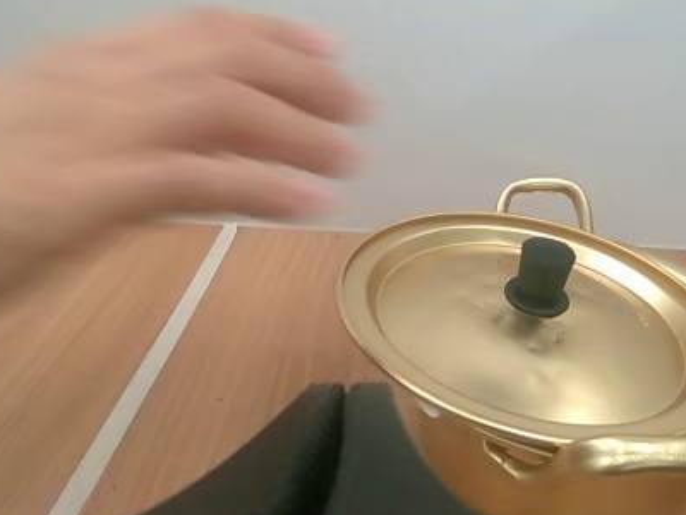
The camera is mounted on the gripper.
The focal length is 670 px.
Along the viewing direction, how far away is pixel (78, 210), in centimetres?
about 17.4 centimetres
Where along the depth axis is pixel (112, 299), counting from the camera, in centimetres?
about 42.8 centimetres
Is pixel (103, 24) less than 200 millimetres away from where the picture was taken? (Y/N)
N
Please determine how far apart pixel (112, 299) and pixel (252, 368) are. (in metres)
about 0.115 metres
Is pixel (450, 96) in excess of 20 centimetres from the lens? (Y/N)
Y
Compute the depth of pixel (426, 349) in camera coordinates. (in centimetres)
about 26.5 centimetres
